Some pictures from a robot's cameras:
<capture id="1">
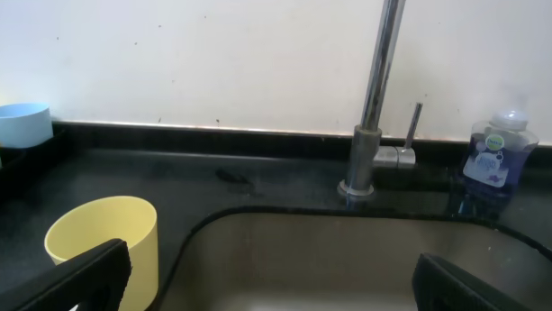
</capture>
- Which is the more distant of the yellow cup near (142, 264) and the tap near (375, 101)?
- the tap
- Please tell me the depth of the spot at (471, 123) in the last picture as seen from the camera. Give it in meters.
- 0.514 meters
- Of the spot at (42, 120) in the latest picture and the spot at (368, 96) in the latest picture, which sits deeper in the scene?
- the spot at (42, 120) in the latest picture
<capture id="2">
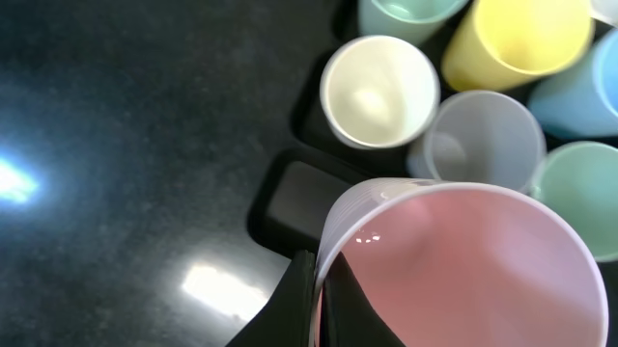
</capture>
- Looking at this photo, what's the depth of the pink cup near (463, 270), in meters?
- 0.118 meters
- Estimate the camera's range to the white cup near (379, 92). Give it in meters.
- 0.233 meters
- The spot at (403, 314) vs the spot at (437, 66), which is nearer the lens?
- the spot at (403, 314)
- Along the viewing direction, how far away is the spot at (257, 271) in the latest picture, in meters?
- 0.285 meters
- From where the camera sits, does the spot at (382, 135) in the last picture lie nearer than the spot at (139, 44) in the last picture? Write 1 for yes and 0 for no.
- 1
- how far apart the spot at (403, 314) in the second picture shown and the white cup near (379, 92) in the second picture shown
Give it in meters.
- 0.160 meters
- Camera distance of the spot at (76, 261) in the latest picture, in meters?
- 0.290 meters
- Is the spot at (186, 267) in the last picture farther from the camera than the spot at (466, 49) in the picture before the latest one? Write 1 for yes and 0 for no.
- 0
